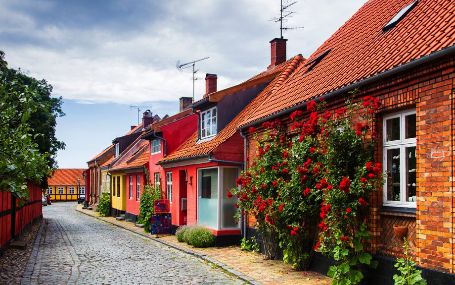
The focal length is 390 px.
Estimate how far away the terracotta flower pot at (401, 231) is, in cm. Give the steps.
Edges: (393, 230), (407, 230)
True size ≈ 22.5 cm
Apparent size = 407 − 393 = 14 px
Distance from the camera = focal length × true size ÷ apparent size = 390 × 22.5 ÷ 14 = 626.8 cm
